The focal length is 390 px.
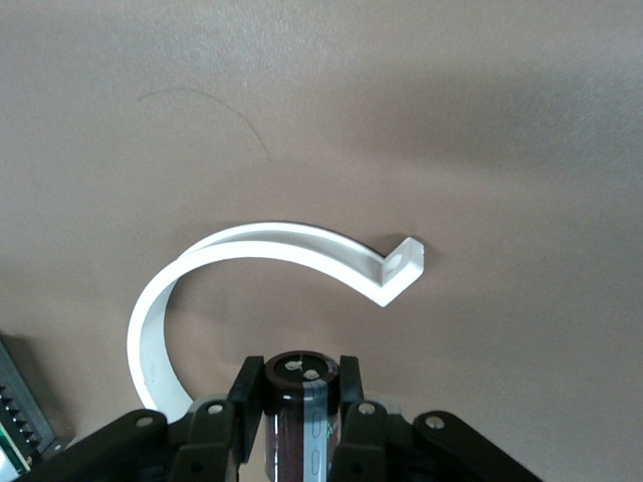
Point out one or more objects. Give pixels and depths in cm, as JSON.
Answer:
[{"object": "dark capacitor", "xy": [300, 402], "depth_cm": 13.1}, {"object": "white curved clip", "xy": [251, 250], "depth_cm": 16.7}]

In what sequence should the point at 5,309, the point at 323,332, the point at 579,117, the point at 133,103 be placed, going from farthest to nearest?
the point at 5,309 → the point at 323,332 → the point at 133,103 → the point at 579,117

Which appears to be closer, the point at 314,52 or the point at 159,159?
the point at 314,52

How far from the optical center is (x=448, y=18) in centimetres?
14.5

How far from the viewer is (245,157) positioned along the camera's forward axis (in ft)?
0.579

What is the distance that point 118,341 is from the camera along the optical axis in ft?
0.763

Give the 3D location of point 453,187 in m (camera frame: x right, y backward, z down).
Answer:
(0.056, -0.168, -0.025)

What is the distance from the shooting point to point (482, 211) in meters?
0.170

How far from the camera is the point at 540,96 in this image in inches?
5.91

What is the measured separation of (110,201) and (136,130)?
0.135 feet

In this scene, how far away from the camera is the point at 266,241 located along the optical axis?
0.167 meters

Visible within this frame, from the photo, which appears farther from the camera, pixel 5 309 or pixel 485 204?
pixel 5 309

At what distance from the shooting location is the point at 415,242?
172 mm

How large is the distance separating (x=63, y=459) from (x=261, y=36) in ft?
0.508

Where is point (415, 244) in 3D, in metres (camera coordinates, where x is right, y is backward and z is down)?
(0.040, -0.171, 0.000)

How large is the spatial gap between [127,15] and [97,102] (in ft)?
0.133

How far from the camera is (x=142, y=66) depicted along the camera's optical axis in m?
0.168

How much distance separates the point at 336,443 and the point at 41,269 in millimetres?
191
